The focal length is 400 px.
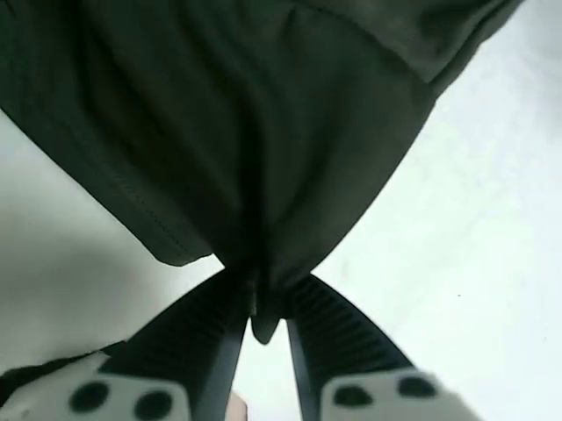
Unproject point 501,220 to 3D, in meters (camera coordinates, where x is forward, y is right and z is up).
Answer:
(0.185, 0.104, -0.007)

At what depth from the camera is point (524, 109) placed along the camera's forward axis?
17.2cm

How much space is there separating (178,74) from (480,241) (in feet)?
0.502

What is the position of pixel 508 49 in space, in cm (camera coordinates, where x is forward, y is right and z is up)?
(16.4, 9.6, 6.4)

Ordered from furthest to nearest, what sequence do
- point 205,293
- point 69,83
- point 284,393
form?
point 284,393, point 69,83, point 205,293

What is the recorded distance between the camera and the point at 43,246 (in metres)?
0.174

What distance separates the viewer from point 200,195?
15.8 cm

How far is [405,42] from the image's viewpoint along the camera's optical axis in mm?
153

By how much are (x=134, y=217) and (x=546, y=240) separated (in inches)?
7.42

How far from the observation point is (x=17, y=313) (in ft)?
0.595

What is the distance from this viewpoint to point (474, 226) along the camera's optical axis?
185 millimetres

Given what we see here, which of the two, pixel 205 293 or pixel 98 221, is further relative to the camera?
pixel 98 221

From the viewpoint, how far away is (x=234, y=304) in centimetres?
10.8

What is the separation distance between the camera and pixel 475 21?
0.495 ft

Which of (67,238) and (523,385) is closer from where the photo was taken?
(67,238)

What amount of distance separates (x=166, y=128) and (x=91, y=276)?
0.078 meters

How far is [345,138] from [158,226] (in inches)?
3.27
